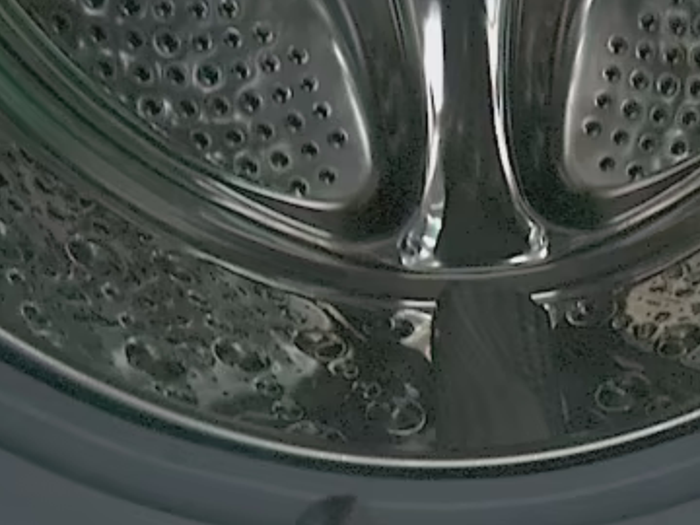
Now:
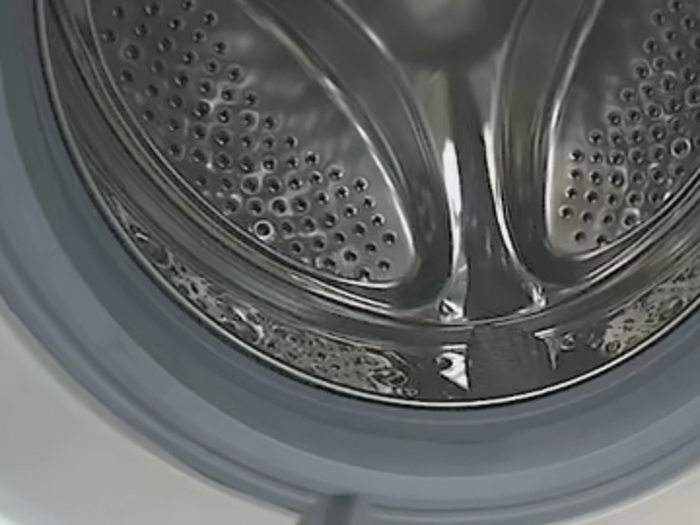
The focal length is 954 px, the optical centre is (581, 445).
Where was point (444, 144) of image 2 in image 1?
[426, 5]
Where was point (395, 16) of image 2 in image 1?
out of view
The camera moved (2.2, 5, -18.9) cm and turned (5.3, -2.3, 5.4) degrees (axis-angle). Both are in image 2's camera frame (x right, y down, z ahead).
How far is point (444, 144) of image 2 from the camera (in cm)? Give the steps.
Same point in image 1: (426, 5)
Lens distortion: too large to triangulate
Depth by eye ≈ 65.1 cm
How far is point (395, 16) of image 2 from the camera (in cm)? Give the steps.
Same point in image 1: out of view, so can't triangulate
Depth by eye ≈ 60.6 cm
